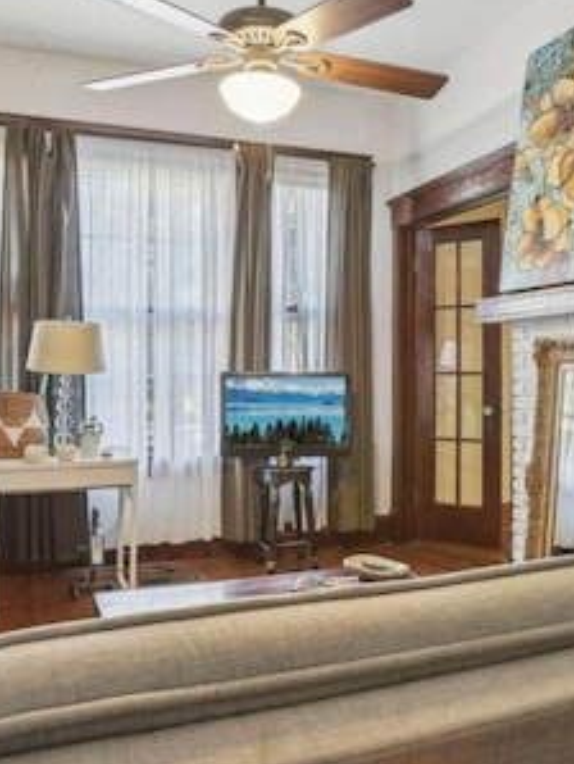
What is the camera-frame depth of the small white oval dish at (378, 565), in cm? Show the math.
Edges: (341, 567), (411, 567)
Actual size across the line of sight ~ 24.5 cm
Apparent size = 411 - 341 = 70 px
Focal length ~ 790 px
Distance from the camera = focal length * actual size / apparent size = 790 * 24.5 / 70 = 276.5 cm
